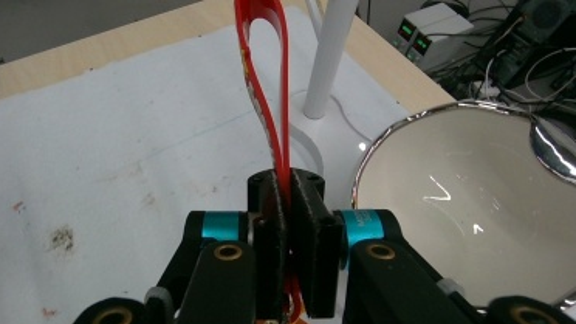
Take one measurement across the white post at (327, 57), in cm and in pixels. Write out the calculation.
Physical size ≈ 1.9 cm
Edges: (316, 54), (340, 61)
Size in pixels = √((340 − 316)² + (61 − 54)²) = 25 px
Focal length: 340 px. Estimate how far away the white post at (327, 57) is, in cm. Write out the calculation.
Depth = focal length × physical size / size in pixels = 340 × 1.9 / 25 = 25.8 cm
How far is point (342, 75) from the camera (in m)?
0.36
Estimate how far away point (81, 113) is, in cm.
33.0
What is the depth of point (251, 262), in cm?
6.7
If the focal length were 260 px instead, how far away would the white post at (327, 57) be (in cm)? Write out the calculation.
Depth = focal length × physical size / size in pixels = 260 × 1.9 / 25 = 19.8 cm
